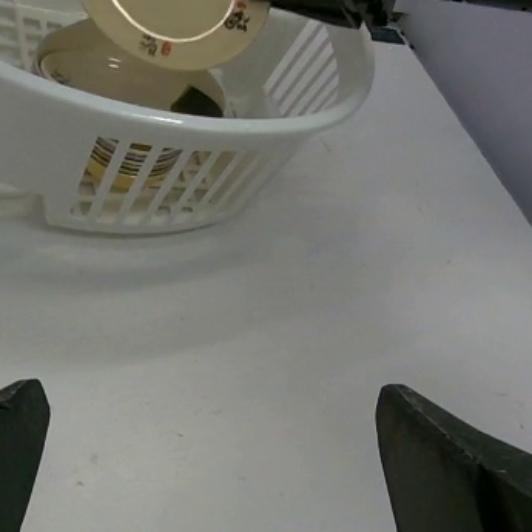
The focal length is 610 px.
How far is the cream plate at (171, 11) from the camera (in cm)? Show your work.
Actual size ≈ 13.7 cm
Endpoints: (87, 11), (269, 11)
Size in the image = 269 − 87 = 182 px
Distance = focal length × actual size / size in the image = 610 × 13.7 / 182 = 45.9 cm
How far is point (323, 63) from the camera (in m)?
0.56
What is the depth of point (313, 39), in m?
0.57
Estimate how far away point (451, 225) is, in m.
0.72
